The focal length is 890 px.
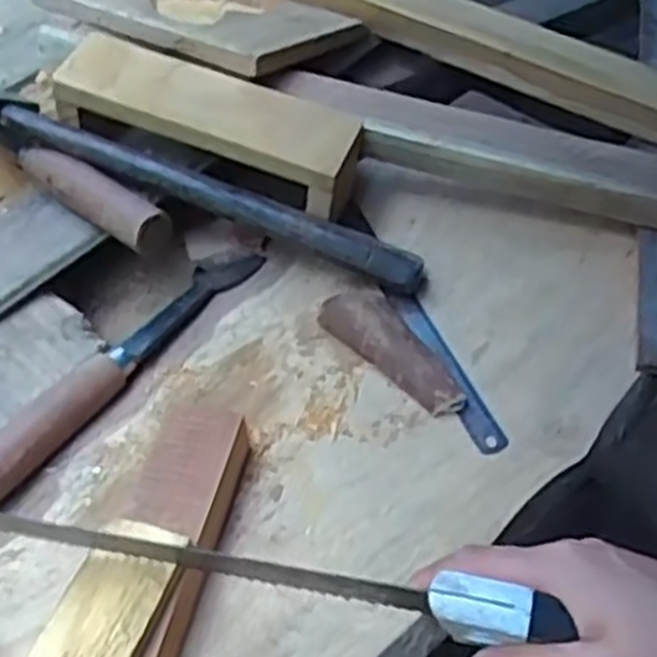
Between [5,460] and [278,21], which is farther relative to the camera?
[278,21]

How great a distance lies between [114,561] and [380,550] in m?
0.143

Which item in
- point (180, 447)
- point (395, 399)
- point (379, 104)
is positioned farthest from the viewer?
point (379, 104)

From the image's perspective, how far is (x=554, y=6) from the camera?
824 millimetres

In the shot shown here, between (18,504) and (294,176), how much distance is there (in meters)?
0.271

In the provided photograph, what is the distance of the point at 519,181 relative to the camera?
616 millimetres

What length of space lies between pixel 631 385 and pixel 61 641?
0.357m

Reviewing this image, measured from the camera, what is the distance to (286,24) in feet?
2.282

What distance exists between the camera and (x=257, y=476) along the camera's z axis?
1.725ft

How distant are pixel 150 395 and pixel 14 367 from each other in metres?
0.087

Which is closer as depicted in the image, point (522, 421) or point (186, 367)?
point (522, 421)

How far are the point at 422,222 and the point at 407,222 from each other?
11 mm

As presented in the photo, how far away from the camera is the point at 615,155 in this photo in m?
0.612

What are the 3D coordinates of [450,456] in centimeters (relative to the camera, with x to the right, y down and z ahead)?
(7.2, 7.6, 52.5)

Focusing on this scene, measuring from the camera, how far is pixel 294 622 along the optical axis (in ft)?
1.533

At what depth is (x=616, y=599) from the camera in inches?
13.78

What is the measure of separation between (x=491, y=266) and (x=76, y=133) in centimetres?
29.9

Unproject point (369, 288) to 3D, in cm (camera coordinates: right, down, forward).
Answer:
(2.8, -2.7, 61.7)

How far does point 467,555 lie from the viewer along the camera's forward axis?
38.9cm

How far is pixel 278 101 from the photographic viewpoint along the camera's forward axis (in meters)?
0.628

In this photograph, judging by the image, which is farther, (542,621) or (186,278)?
(186,278)

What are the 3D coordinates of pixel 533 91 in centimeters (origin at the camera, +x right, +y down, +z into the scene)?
(15.7, -18.2, 68.8)

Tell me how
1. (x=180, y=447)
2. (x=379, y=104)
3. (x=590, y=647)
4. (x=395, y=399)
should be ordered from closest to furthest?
1. (x=590, y=647)
2. (x=180, y=447)
3. (x=395, y=399)
4. (x=379, y=104)
